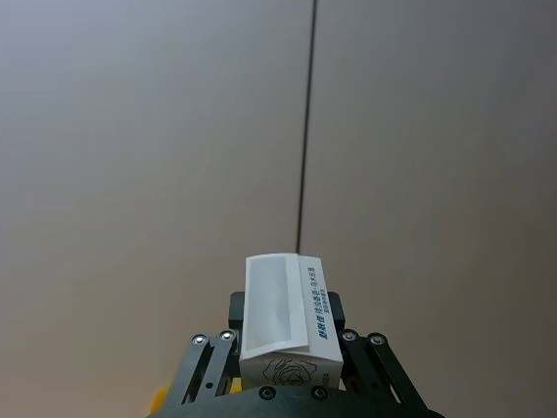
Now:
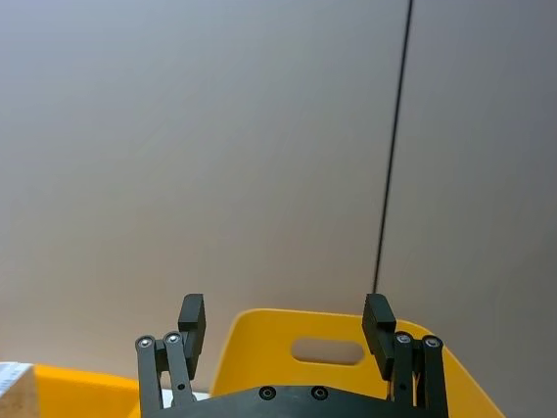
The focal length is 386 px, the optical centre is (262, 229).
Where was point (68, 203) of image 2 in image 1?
out of view
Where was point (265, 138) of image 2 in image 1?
[177, 210]
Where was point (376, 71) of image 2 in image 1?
[278, 149]
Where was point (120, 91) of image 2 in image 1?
[25, 164]
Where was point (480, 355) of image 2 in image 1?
hidden
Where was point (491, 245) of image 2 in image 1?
[388, 300]
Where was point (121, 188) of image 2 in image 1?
[26, 262]
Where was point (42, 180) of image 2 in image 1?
out of view
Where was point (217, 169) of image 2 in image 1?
[129, 241]
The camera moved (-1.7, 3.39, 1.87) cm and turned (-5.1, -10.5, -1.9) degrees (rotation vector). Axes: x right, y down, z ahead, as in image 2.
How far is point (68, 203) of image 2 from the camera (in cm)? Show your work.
In image 1: out of view, so can't triangulate
Estimated depth ~ 41.7 cm
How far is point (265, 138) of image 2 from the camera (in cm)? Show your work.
In image 1: (177, 210)
Lens distortion: small
Without the rotation = (177, 210) rotated by (5.1, 10.5, 1.9) degrees = (250, 174)
Shift in y = 174 - 138 = 36 px
Pixels from centre = 174 - 229 = -55 px
Depth = (focal length * move down - pixels from centre * move ahead) / shift = (386 * 3.39 - (-55) * 1.87) / 36 = (1308.54 - (-102.85)) / 36 = 1411.39 / 36 = 39.2 cm
